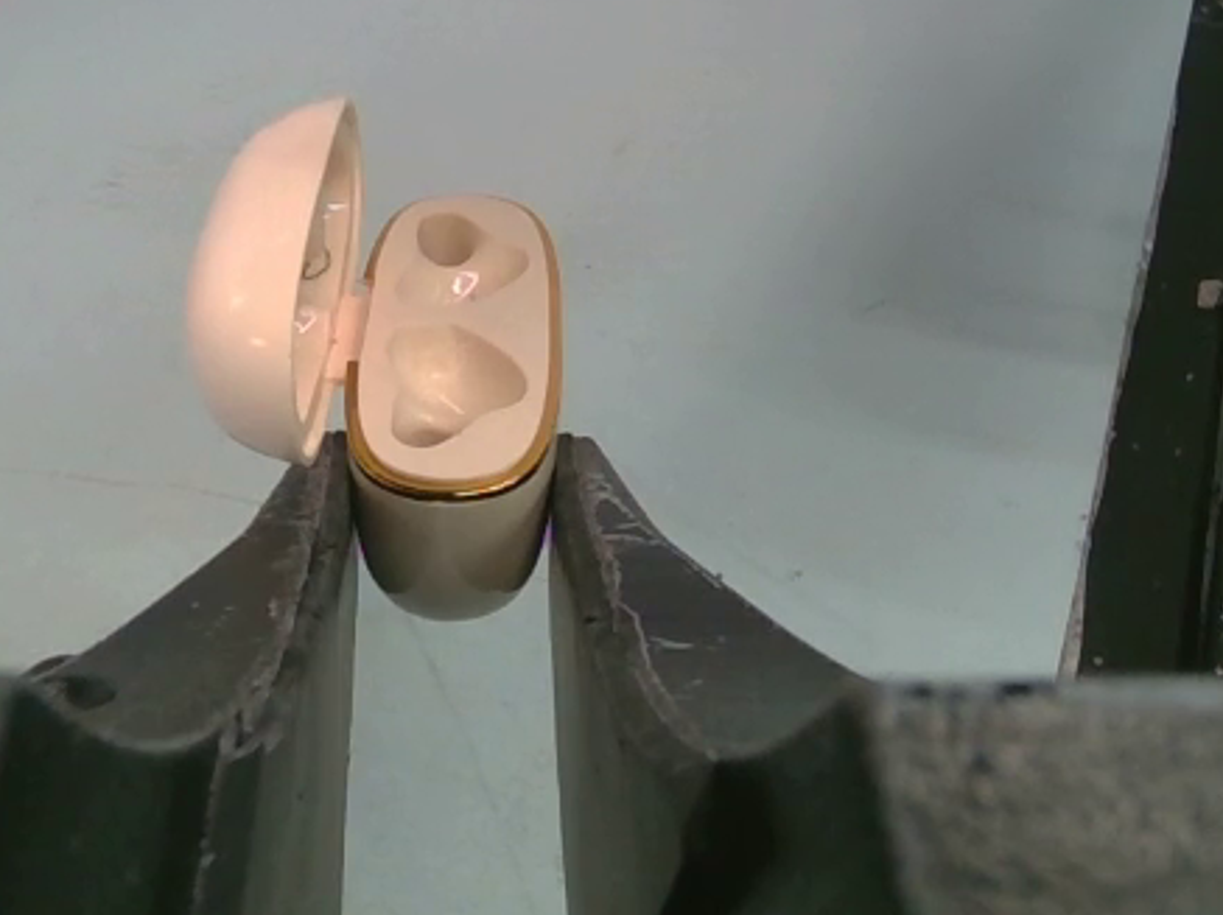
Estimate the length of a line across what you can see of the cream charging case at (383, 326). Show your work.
Real span ≈ 4.7 cm
Edge pixels: (228, 171), (547, 489)
Span in the image = sqrt((547 - 228)^2 + (489 - 171)^2) = 450 px
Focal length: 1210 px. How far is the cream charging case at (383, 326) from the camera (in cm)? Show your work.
Distance from the camera = focal length * real span / span in the image = 1210 * 4.7 / 450 = 12.6 cm
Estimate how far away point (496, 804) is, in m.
0.31
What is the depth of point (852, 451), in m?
0.38
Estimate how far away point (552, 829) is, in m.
0.30
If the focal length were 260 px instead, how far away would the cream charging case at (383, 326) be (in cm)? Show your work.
Distance from the camera = focal length * real span / span in the image = 260 * 4.7 / 450 = 2.7 cm
